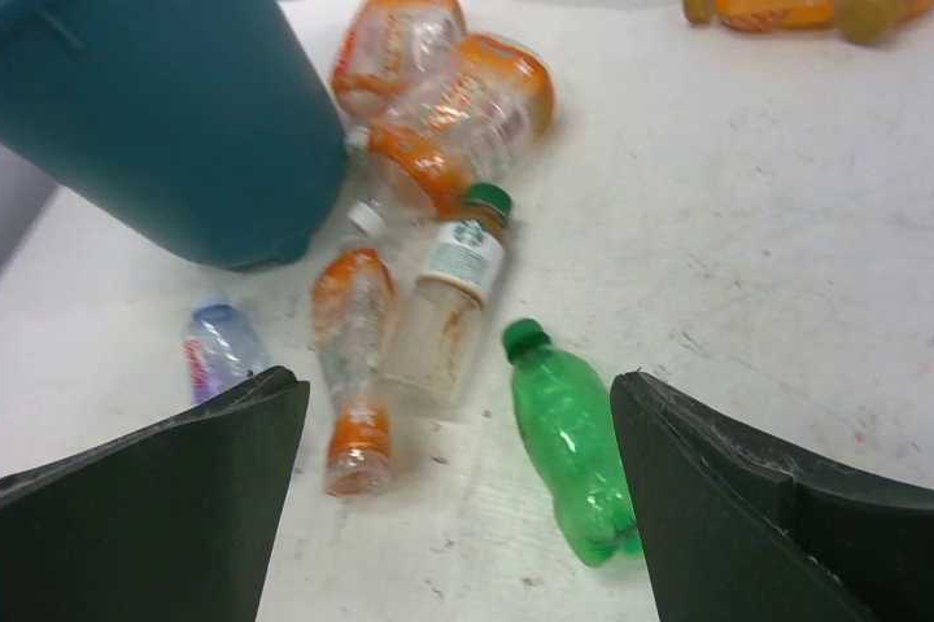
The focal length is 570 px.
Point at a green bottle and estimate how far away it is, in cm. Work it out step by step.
Position in the image: (561, 394)
Opposite edges: (546, 335), (597, 565)
Size in the image = √((597 - 546)² + (565 - 335)²) = 236 px
Actual size ≈ 14.7 cm
Depth = focal length × actual size / size in the image = 570 × 14.7 / 236 = 35.5 cm
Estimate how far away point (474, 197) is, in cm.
42.3
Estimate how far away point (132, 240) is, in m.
0.601
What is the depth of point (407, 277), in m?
0.464
